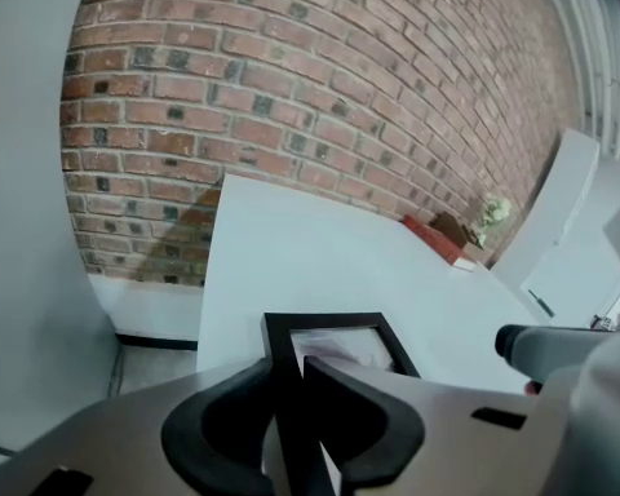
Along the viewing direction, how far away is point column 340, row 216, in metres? approx. 0.440 metres
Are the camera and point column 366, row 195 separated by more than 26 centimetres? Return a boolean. true
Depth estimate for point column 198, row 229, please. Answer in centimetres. approx. 47.0 centimetres
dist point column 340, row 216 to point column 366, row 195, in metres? approx. 0.194 metres
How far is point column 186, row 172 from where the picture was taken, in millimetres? approx. 386 millimetres
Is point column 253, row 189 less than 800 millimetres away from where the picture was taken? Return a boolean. true
